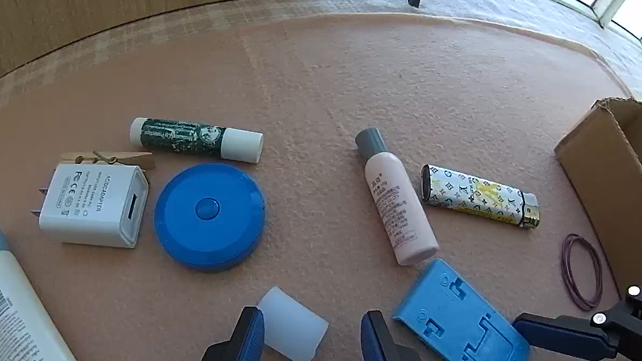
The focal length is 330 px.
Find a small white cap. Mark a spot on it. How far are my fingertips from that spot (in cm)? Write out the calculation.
Where the fingertips would meet: at (312, 316), depth ≈ 13.1 cm
Small white cap: at (293, 333), depth ≈ 12.6 cm
Forward = object depth − fingertip depth = 12.6 − 13.1 = -0.5 cm
Right of the fingertips ≈ -0.7 cm
Down from the fingertips ≈ 0.6 cm
Straight-line distance = √(forward² + right² + down²) = √((-0.5)² + (-0.7)² + 0.6²) = 1.0 cm
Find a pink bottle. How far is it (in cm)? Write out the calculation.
Location: (395, 202)
Edges: (374, 203), (413, 187)
Span in the image = √((413 − 374)² + (203 − 187)²) = 42 px
Physical span ≈ 2.0 cm
Distance = focal length × physical span / span in the image = 330 × 2.0 / 42 = 15.7 cm
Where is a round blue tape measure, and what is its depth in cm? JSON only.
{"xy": [210, 216], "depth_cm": 13.7}
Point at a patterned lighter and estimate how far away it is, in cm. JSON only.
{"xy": [478, 196], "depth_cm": 16.6}
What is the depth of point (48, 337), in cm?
9.9
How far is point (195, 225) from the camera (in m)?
0.13
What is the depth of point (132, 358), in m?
0.12
